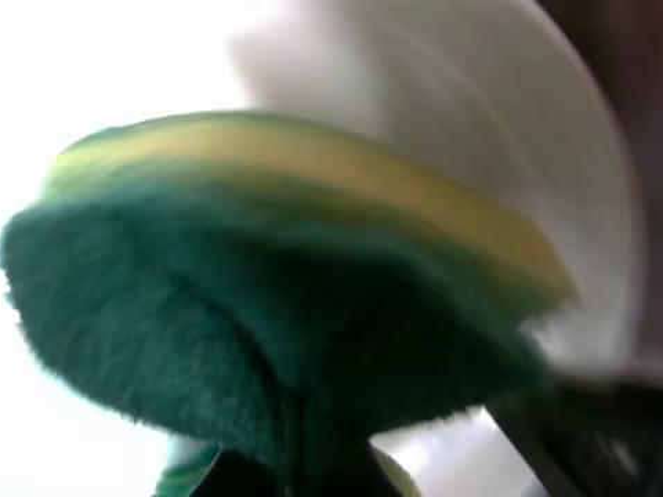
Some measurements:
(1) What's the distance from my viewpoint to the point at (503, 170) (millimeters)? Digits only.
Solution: 103
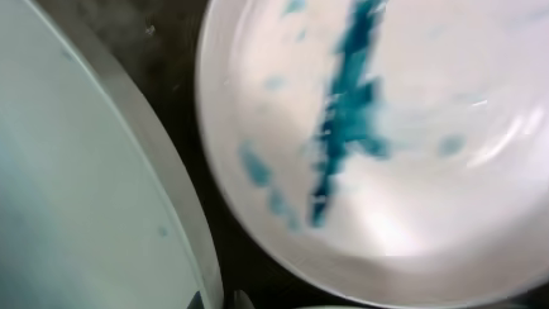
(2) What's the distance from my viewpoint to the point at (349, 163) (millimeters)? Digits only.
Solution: 193
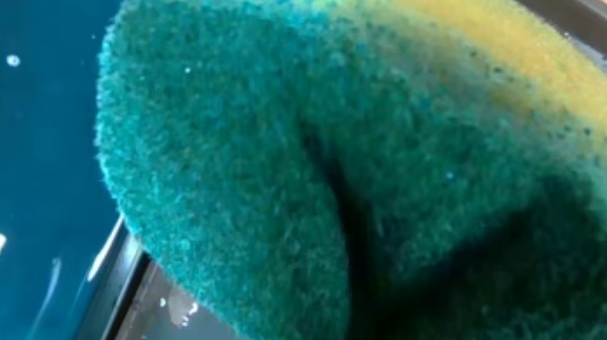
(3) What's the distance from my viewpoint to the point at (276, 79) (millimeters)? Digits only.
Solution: 67
